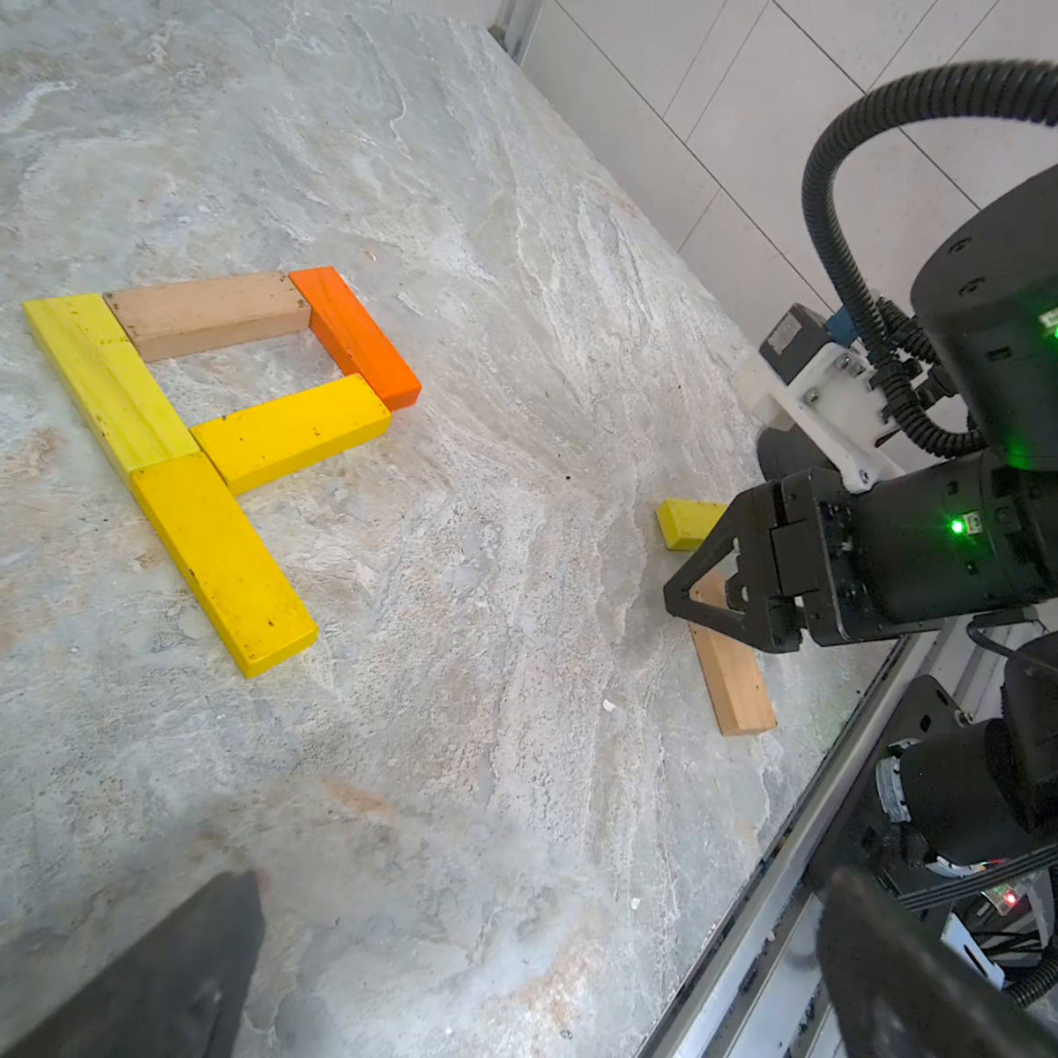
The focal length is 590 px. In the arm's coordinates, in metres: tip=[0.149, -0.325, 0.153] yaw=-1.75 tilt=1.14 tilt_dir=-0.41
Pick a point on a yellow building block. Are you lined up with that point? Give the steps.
Yellow building block: at (283, 435)
Where the gripper would land if lowered straight down: (353, 952)
Error right in the picture ≈ -0.068 m
Error up in the picture ≈ 0.187 m
Picture right, in the arm's axes = (cos(yaw), sin(yaw)) = (cos(-1.75), sin(-1.75)) = (-0.178, -0.984)
Picture up, in the arm's axes = (-sin(yaw), cos(yaw)) = (0.984, -0.178)
Move = error right × picture right + error up × picture up = -0.068 × (-0.178, -0.984) + 0.187 × (0.984, -0.178) = (0.196, 0.034) m
Target = tip + move = (0.149, -0.325) + (0.196, 0.034) = (0.345, -0.291) m
Distance to move = √(0.196² + 0.034²) = 0.199 m
Lined up (within 0.02 m)? 0.199 ≥ 0.02, so no
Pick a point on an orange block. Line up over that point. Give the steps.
Orange block: at (365, 354)
Where the gripper would land if lowered straight down: (353, 952)
Error right in the picture ≈ -0.042 m (measured in the arm's xy plane; from this camera angle, the point appears right of the landing spot)
Error up in the picture ≈ 0.253 m
Picture right, in the arm's axes = (cos(yaw), sin(yaw)) = (cos(-1.75), sin(-1.75)) = (-0.178, -0.984)
Picture up, in the arm's axes = (-sin(yaw), cos(yaw)) = (0.984, -0.178)
Move = error right × picture right + error up × picture up = -0.042 × (-0.178, -0.984) + 0.253 × (0.984, -0.178) = (0.256, -0.004) m
Target = tip + move = (0.149, -0.325) + (0.256, -0.004) = (0.405, -0.329) m
Distance to move = √(0.256² + (-0.004)²) = 0.256 m
Lined up to begin with (within 0.02 m)? 0.256 ≥ 0.02, so no
